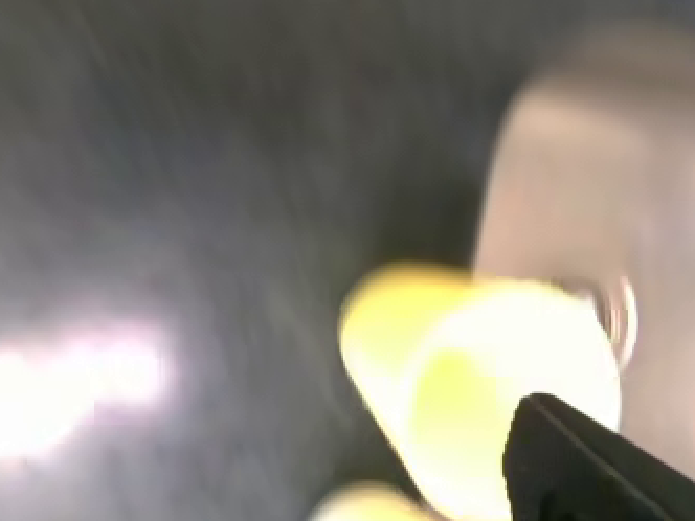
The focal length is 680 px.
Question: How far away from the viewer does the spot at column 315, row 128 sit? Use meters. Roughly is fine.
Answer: Approx. 0.28 m.

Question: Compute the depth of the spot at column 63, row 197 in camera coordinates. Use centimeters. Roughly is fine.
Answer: Approx. 24 cm.

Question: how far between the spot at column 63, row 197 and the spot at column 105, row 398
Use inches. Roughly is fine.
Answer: Approx. 3 in.

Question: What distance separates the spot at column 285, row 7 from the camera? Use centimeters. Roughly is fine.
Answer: Approx. 26 cm.

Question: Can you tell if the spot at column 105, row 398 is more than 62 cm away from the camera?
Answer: No.

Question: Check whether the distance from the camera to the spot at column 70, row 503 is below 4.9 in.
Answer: No.

